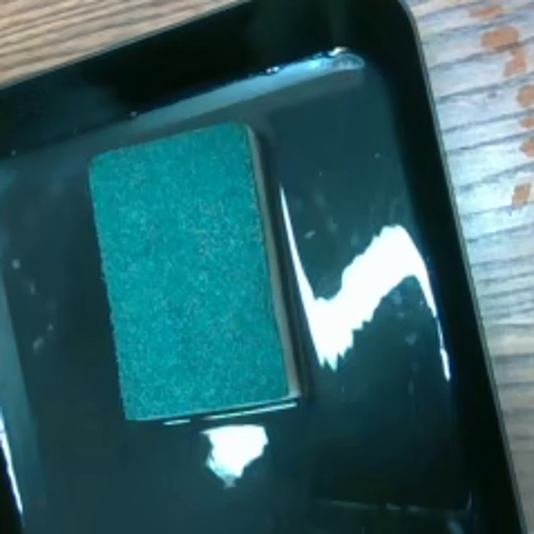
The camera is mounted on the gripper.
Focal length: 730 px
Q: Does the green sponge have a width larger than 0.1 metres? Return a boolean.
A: False
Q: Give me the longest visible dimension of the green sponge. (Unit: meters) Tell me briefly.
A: Maybe 0.090 metres.
